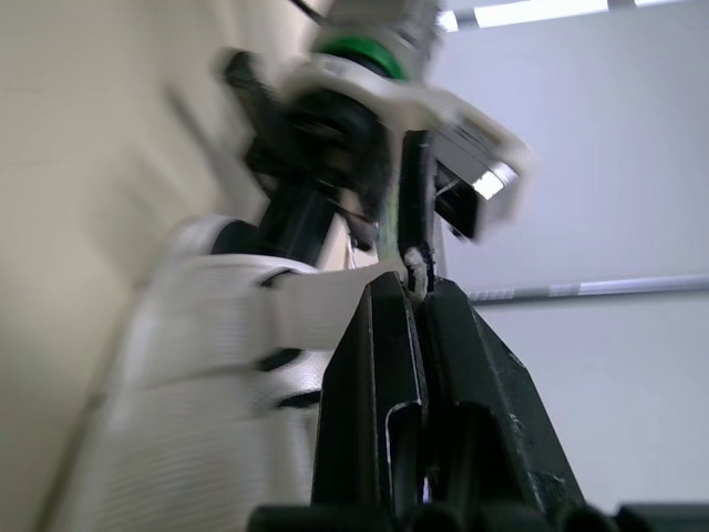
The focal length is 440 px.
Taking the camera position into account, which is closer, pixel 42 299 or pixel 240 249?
pixel 42 299

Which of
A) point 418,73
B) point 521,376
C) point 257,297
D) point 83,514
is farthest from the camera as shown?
point 418,73

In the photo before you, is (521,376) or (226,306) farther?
(226,306)

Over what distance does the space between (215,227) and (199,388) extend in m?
0.07

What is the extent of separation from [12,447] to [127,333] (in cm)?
4.0

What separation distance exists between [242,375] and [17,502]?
0.05 meters

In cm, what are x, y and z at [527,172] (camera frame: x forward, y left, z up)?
(15.2, -6.1, 3.3)

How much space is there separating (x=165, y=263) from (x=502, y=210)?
0.404 feet

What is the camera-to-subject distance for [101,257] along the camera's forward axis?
12.2 cm

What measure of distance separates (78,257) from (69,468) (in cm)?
5.3

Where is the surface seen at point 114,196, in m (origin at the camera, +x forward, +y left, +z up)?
(0.130, 0.073, 0.021)

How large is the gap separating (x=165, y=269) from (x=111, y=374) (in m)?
0.04

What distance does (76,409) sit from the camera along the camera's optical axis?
109 millimetres

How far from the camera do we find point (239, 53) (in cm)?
14.2

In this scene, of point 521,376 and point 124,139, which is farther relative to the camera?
point 124,139

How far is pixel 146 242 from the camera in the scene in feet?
0.47

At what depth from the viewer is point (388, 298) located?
0.08 m

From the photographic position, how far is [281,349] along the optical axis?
124mm

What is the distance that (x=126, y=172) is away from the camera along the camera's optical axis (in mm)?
136

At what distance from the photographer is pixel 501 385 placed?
6.4cm

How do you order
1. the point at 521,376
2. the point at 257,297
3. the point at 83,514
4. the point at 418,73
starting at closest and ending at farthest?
the point at 521,376 < the point at 83,514 < the point at 257,297 < the point at 418,73

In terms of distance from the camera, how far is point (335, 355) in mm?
71

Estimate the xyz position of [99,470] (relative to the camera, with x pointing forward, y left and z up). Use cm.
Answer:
(10.6, 6.4, -5.1)
